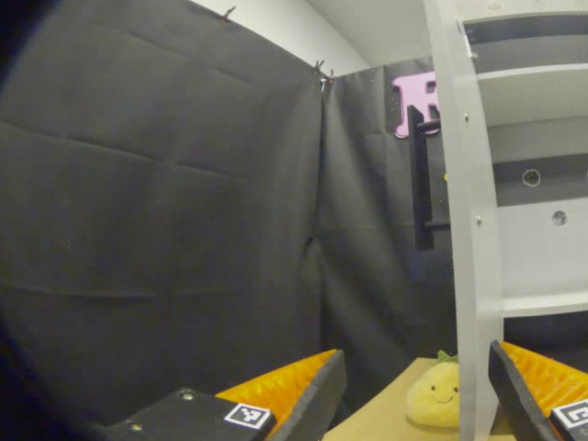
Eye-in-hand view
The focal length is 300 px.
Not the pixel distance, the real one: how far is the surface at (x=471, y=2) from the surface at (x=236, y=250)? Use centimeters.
Approx. 98.0 centimeters
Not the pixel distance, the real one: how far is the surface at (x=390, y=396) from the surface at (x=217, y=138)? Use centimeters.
Approx. 92.3 centimeters
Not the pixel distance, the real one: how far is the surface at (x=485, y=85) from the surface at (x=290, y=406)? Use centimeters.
Approx. 59.1 centimeters
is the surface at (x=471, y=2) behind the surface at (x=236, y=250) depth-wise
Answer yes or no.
No
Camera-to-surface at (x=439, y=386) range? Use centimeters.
Approx. 37.4 centimeters
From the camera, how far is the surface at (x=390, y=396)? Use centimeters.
Approx. 46.8 centimeters
